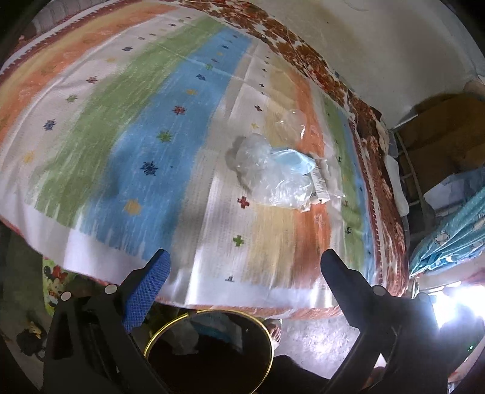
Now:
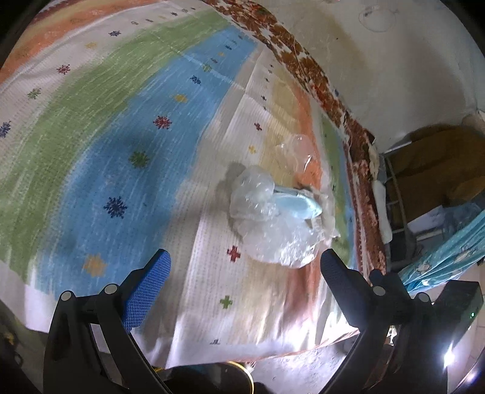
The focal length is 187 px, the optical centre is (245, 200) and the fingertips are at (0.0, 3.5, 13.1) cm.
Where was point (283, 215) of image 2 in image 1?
[279, 166]
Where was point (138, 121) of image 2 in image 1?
[161, 110]
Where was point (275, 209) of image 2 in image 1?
[271, 160]
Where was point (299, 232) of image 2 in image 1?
[292, 177]
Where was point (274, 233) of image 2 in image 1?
[272, 179]
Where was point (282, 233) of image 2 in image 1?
[278, 179]
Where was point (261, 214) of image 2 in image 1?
[259, 163]
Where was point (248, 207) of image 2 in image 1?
[247, 158]
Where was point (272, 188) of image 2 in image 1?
[268, 148]
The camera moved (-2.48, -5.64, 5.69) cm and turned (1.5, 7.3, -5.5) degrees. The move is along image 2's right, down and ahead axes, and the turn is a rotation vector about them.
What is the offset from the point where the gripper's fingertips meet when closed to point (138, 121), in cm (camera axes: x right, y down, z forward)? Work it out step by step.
Match in image 1: (161, 110)
Lens distortion: too large to triangulate
Depth by eye ~ 17.9 cm
Right of the camera ~ -12.6 cm
Down from the camera ~ -9.4 cm
From the fingertips = (right, down, depth) - fingertips = (-12.6, -9.4, 17.9) - (0.0, 3.5, 13.1) = (-12.6, -12.9, 4.8) cm
Between the fingers? no
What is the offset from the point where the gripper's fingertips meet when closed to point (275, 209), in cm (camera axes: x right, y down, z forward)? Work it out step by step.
Match in image 1: (271, 160)
Lens distortion: small
Without the rotation = (271, 160) rotated by (-1.5, -7.3, 5.5) degrees = (250, 167)
Shift in y = 167 - 209 = -42 px
Pixels from centre = 167 - 200 = -33 px
Depth = (focal length * move down - pixels from centre * move ahead) / shift = (187 * (-5.64) - (-33) * 5.69) / (-42) = (-1054.68 - (-187.77)) / (-42) = -866.91 / (-42) = 20.6 cm
Right of the camera = (x - centre x) * depth / focal length = (275 - 245) * 20.6 / 187 = 3.3 cm
Down from the camera = (y - centre y) * depth / focal length = (209 - 200) * 20.6 / 187 = 1.0 cm
From the fingertips = (right, down, depth) - fingertips = (3.3, 1.0, 20.6) - (0.0, 3.5, 13.1) = (3.3, -2.5, 7.5) cm
Between the fingers? no
